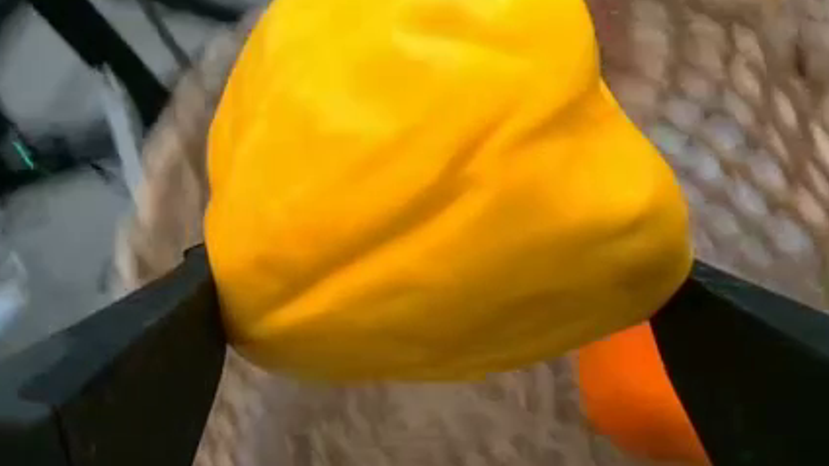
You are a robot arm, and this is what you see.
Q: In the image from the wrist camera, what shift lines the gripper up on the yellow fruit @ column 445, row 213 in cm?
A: 0.3cm left, 1.9cm up
